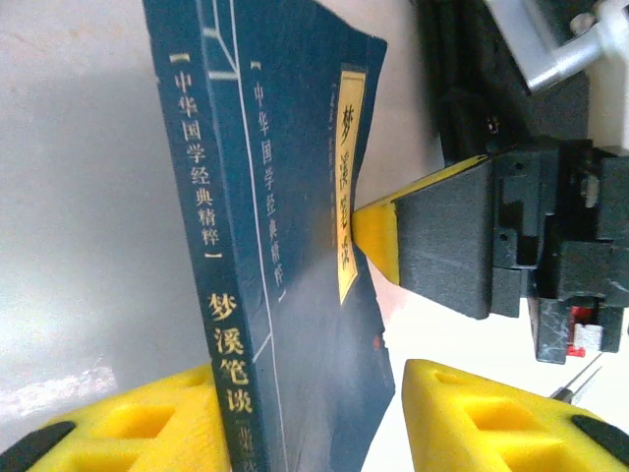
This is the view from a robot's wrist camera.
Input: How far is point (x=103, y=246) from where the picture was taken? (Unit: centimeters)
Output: 12.3 centimetres from the camera.
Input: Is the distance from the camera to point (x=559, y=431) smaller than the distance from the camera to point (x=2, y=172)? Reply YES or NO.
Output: YES.
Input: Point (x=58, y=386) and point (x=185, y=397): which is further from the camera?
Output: Point (x=58, y=386) lies farther out.
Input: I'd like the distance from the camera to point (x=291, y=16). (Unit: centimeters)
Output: That's 7.5 centimetres.
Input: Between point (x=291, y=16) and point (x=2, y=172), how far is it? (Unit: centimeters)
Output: It comes to 8.9 centimetres.
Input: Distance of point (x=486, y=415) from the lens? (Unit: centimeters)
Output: I'd say 7.1 centimetres.
